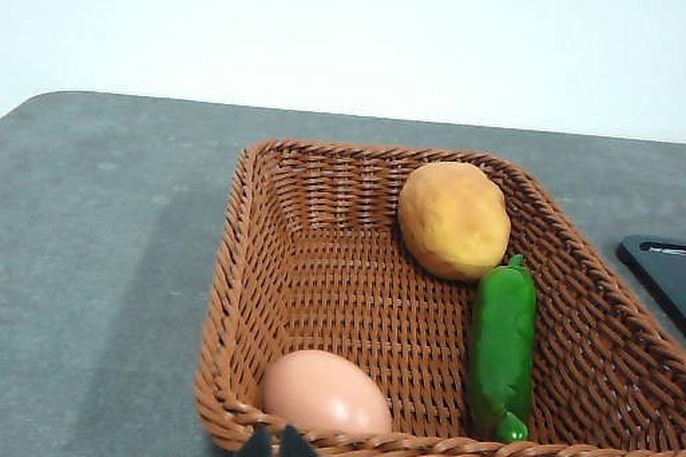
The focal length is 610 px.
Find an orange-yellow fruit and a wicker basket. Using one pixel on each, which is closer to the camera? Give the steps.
Orange-yellow fruit: at (453, 219), depth ~ 35.2 cm
Wicker basket: at (241, 312), depth ~ 26.2 cm
Compare the depths: 26.2 < 35.2
Closer: wicker basket
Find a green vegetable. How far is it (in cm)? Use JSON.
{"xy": [502, 345], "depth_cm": 29.1}
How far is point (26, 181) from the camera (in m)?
0.486
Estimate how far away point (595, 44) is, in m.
0.652
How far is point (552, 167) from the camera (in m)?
0.601
